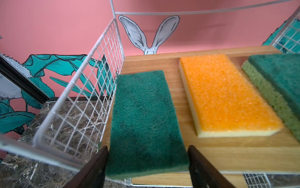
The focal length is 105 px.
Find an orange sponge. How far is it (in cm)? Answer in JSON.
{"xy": [227, 95], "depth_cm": 11.8}
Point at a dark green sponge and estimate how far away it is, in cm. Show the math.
Location: (144, 117)
Edges: (136, 73), (148, 175)
Apparent size = sqrt((148 - 136)^2 + (175 - 73)^2) = 103 px
True size ≈ 11.2 cm
Depth = focal length * true size / apparent size = 105 * 11.2 / 103 = 11.4 cm
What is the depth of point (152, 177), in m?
0.280
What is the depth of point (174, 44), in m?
0.339
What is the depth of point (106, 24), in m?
0.301
